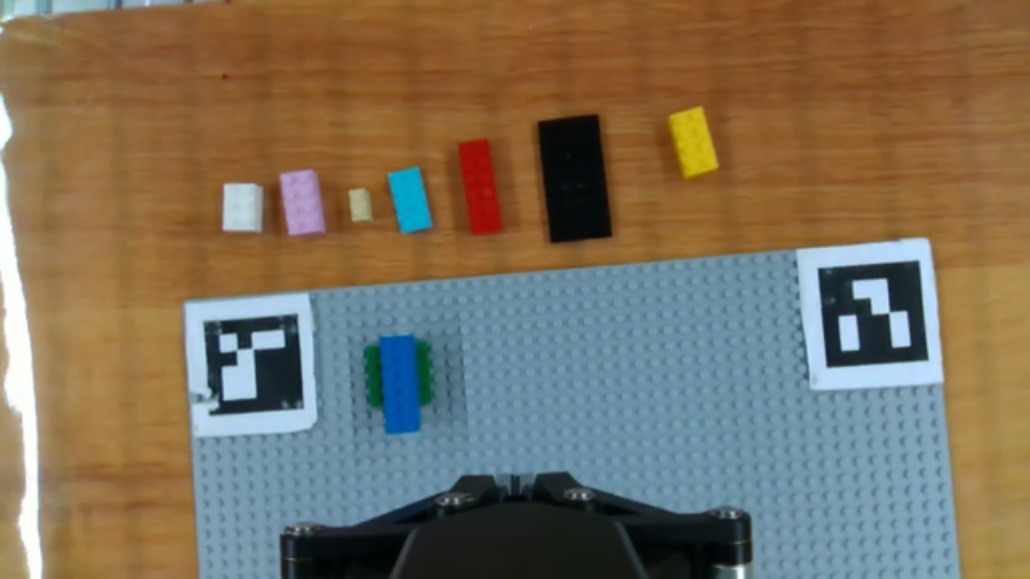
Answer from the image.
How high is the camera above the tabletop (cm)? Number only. 37.6
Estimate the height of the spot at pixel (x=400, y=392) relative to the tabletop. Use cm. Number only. 2.2
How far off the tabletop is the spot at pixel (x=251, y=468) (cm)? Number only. 0.0
